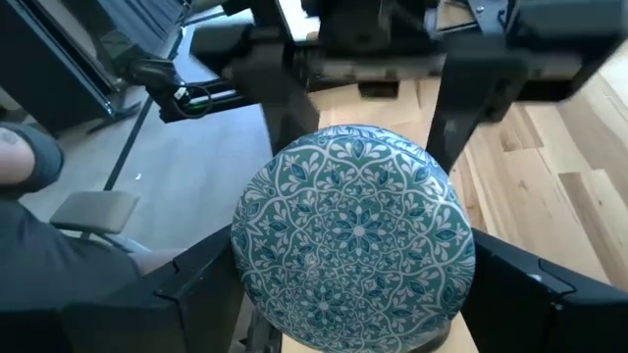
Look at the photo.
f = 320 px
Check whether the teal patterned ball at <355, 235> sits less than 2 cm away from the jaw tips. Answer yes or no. no
